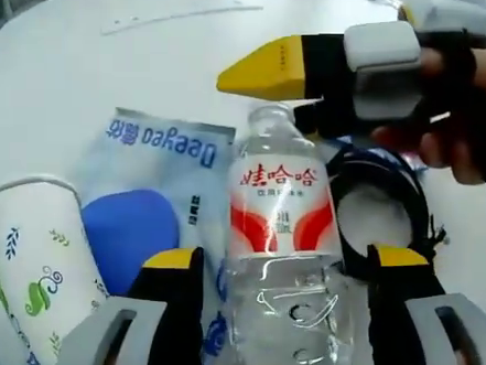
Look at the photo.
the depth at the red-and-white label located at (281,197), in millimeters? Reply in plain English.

The distance between the lens and the red-and-white label located at (281,197) is 95 millimeters.

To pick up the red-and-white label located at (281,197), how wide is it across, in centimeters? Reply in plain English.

To fit around the red-and-white label located at (281,197), the fingers should spread 4.5 centimeters.

